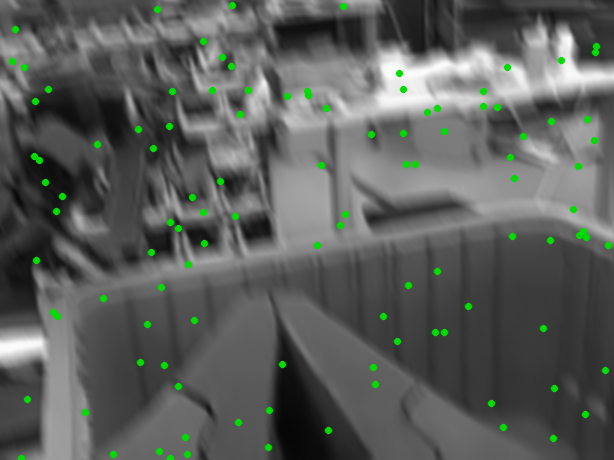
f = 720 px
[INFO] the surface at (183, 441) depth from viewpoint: 62 mm.
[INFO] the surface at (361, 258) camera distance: 602 mm.
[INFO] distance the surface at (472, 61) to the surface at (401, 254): 2305 mm.
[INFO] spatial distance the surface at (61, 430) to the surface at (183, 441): 339 mm.
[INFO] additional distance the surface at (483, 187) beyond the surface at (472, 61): 1164 mm.
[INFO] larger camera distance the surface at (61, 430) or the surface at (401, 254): The surface at (401, 254).
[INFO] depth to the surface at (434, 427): 68 mm.
